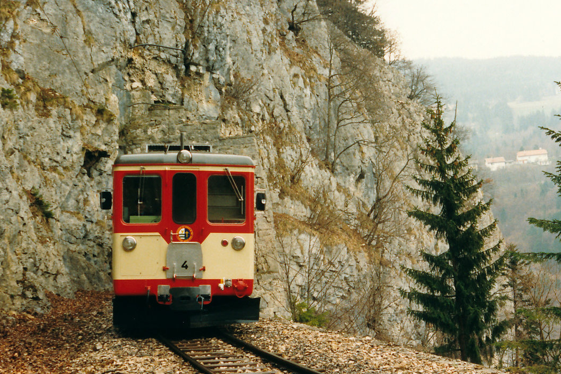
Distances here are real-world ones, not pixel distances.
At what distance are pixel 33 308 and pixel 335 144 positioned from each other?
26.2 metres

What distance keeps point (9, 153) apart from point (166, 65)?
36.3 ft

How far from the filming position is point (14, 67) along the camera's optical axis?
15.9 metres

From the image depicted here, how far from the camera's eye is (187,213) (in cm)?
969

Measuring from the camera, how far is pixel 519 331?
2679cm

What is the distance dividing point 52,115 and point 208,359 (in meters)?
11.3

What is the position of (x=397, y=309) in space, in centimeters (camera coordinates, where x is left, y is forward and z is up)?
(-621, 2986, -652)

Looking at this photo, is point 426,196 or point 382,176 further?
point 382,176

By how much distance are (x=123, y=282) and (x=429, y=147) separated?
12082mm

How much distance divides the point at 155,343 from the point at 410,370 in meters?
4.37

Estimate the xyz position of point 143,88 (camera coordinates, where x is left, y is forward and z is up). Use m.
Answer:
(5.36, 22.05, 3.88)

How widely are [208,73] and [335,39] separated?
17162 mm

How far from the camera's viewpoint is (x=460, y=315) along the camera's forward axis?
1715cm

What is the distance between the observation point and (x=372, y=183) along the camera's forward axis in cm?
3745

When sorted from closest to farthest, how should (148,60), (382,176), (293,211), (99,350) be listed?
(99,350) → (148,60) → (293,211) → (382,176)

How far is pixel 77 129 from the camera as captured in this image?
1748 centimetres

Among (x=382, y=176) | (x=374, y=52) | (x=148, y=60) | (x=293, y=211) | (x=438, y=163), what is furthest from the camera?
(x=374, y=52)

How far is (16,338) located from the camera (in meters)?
9.83

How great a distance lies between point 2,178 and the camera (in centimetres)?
1141

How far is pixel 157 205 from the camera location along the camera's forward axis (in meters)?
9.64

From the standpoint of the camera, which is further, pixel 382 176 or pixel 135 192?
pixel 382 176

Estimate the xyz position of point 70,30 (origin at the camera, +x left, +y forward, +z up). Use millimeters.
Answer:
(6800, 18168, 5075)

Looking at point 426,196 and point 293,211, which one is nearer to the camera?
point 426,196
